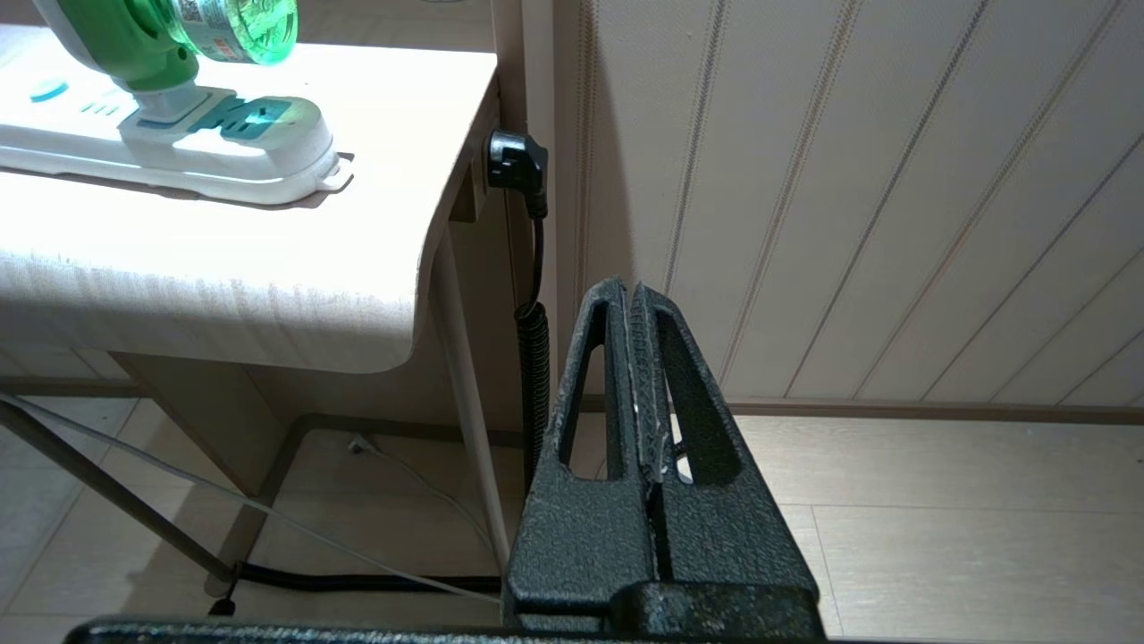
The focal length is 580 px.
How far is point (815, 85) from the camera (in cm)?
52.7
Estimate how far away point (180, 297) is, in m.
0.224
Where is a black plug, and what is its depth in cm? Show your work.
Location: (518, 157)
Endpoints: (488, 173), (545, 174)
Span in pixels = √((545 − 488)² + (174 − 173)²) = 57 px
True span ≈ 3.3 cm
Distance = focal length × true span / span in pixels = 580 × 3.3 / 57 = 33.6 cm
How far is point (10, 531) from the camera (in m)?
0.828
